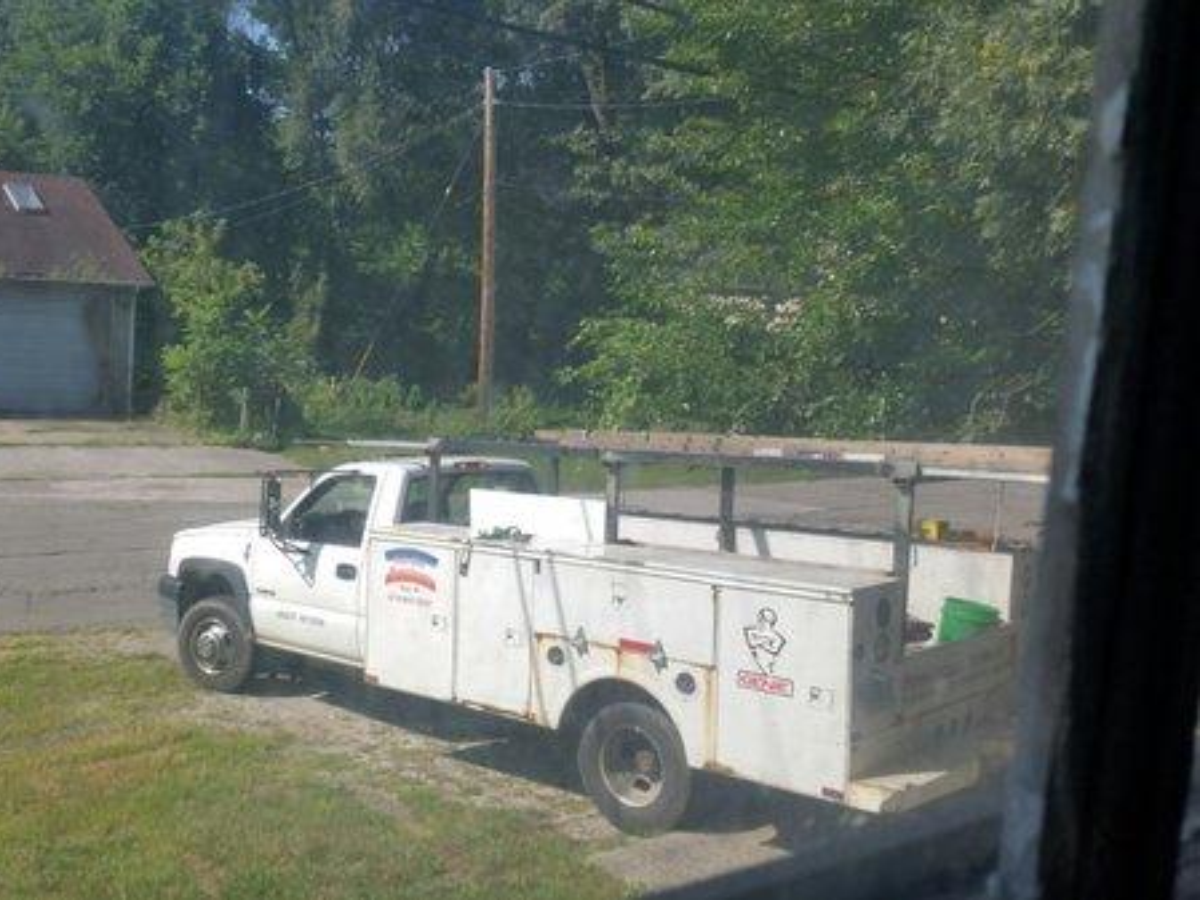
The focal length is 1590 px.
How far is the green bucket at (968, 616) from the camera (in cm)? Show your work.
Opposite edges: (938, 620), (1001, 620)
True size ≈ 28.6 cm
Size in pixels = 1001 - 938 = 63 px
Distance from the camera = focal length * true size / size in pixels = 1590 * 28.6 / 63 = 721.8 cm
